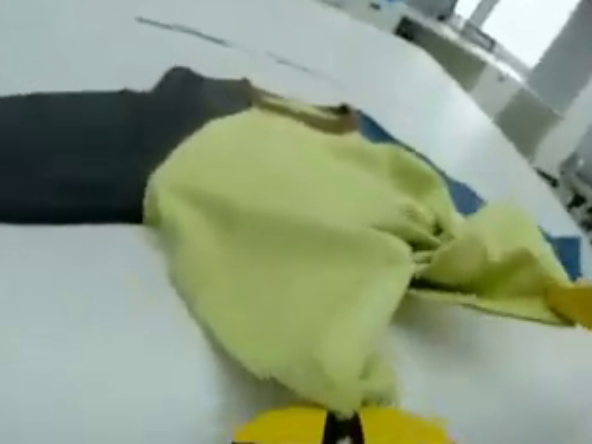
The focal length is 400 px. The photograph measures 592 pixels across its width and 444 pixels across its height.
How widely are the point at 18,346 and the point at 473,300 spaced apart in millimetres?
244

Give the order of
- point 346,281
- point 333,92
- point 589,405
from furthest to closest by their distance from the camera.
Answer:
1. point 333,92
2. point 589,405
3. point 346,281

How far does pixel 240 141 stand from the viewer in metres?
0.30

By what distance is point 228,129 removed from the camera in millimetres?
306

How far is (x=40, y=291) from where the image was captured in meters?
0.16

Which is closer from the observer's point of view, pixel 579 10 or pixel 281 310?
pixel 281 310

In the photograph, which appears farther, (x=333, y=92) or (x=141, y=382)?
(x=333, y=92)

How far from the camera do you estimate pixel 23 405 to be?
4.82 inches

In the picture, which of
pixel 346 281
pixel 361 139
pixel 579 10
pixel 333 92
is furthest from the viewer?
pixel 579 10

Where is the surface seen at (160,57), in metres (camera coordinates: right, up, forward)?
(-0.142, 0.167, 0.374)

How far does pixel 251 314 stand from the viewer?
0.606 ft

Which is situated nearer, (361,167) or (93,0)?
(361,167)

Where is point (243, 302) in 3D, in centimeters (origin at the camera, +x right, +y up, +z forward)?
(-2.5, -3.8, 19.0)

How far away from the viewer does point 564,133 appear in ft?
11.19

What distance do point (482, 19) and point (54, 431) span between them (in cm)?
627.9

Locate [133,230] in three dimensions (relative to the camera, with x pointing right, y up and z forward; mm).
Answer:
(-90, -4, 212)

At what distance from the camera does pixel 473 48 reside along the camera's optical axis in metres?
2.73

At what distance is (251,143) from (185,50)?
0.629ft

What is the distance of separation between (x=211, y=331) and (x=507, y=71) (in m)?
3.36

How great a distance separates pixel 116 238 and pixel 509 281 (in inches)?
9.17

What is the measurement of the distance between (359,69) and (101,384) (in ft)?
1.99

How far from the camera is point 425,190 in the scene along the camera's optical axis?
34.3cm

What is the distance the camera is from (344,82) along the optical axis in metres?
0.54
